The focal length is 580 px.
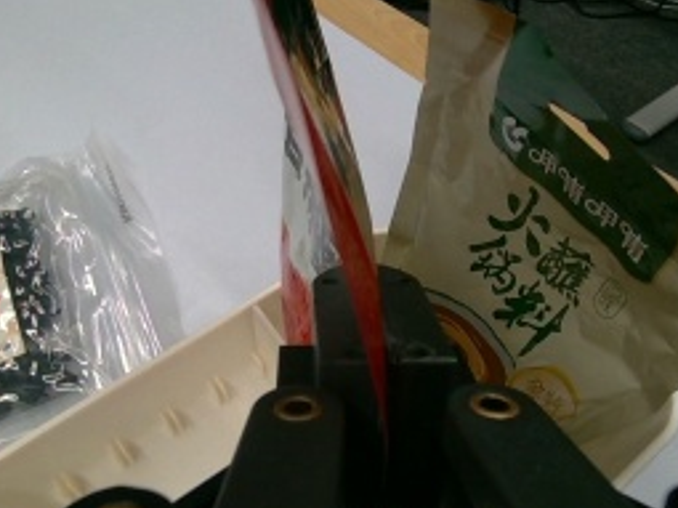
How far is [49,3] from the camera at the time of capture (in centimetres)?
47.6

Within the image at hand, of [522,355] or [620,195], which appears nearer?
[620,195]

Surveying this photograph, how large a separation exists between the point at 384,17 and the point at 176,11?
0.172 meters

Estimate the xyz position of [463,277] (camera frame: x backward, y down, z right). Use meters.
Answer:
(-0.237, 0.010, 0.050)

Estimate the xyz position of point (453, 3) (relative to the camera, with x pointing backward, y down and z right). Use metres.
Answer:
(-0.181, -0.077, 0.035)

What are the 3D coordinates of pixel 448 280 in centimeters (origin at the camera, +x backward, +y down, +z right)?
(-24.3, 1.1, 4.5)

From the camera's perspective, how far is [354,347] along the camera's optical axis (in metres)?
0.080

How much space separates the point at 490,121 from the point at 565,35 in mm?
1615

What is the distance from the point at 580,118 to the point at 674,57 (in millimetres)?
1689

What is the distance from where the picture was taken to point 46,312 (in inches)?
11.28

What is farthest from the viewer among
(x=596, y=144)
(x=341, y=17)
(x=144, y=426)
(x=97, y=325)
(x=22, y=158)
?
(x=341, y=17)

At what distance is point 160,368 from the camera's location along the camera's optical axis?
234 mm

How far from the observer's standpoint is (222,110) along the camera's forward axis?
15.83 inches

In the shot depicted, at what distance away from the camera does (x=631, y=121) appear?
1.382 m

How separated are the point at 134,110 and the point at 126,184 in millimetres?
71

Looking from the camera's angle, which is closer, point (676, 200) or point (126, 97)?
point (676, 200)

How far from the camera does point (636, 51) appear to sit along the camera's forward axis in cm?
157.8

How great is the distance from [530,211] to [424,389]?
142 millimetres

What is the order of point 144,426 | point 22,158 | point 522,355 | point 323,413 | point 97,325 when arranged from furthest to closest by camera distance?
point 22,158
point 97,325
point 144,426
point 522,355
point 323,413

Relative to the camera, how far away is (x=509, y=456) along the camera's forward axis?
0.205 feet

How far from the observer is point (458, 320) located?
0.794 feet

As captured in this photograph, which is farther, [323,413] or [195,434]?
[195,434]

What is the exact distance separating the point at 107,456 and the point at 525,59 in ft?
0.732
